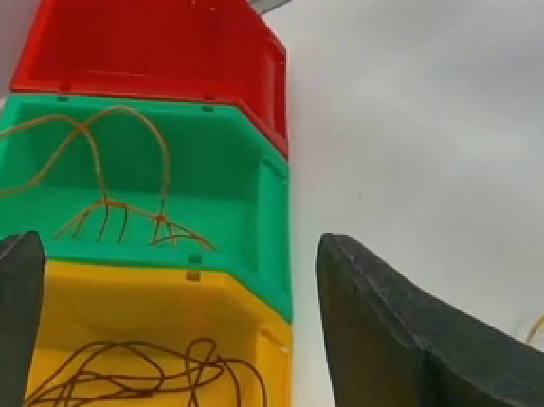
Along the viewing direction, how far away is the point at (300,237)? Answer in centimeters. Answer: I'd say 49.0 centimeters.
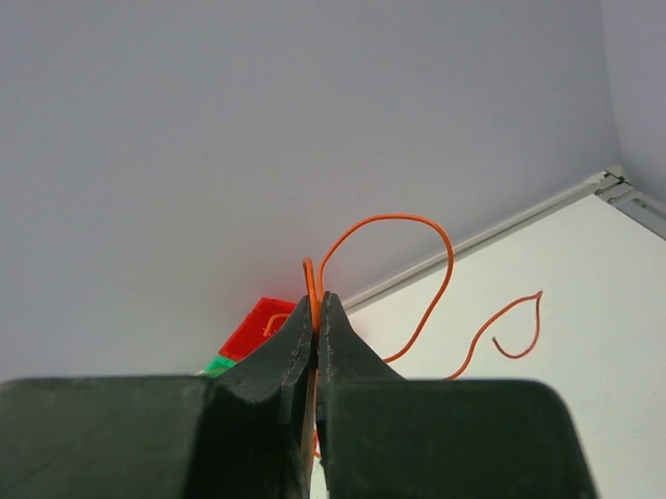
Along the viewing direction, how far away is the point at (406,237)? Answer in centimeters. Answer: I'd say 66.3 centimeters.
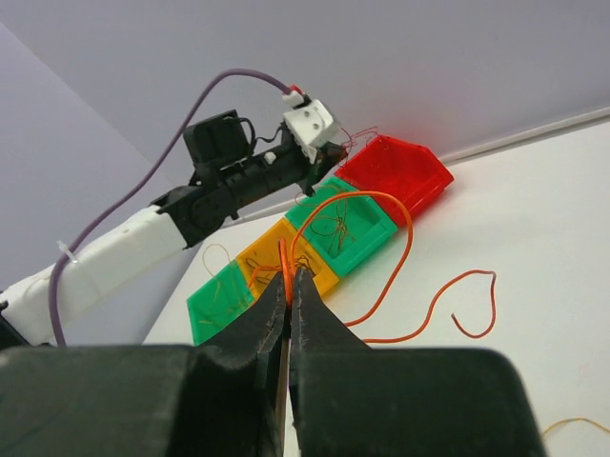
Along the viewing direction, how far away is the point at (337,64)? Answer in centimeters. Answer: I'd say 63.0 centimeters.
